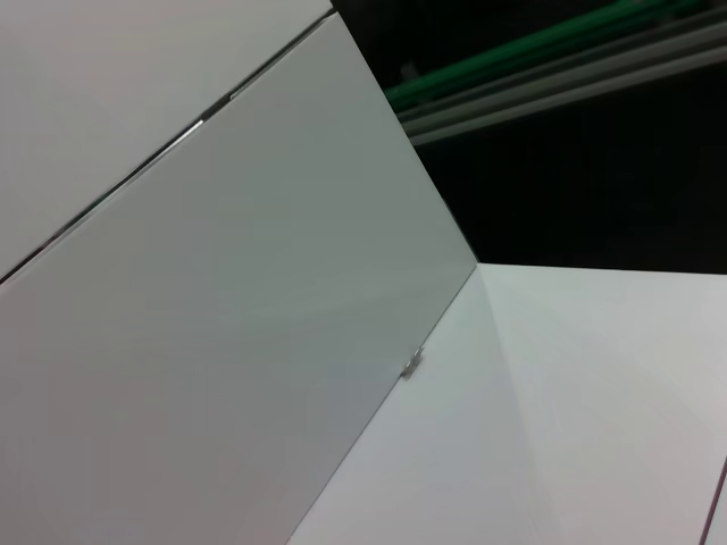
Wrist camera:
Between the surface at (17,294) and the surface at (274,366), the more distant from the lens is the surface at (274,366).
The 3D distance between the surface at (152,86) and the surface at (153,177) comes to 9.0cm.
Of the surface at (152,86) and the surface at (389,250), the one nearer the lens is the surface at (152,86).
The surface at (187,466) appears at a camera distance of 68.0cm.
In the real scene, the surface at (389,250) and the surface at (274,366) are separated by 21.9cm, point to point.
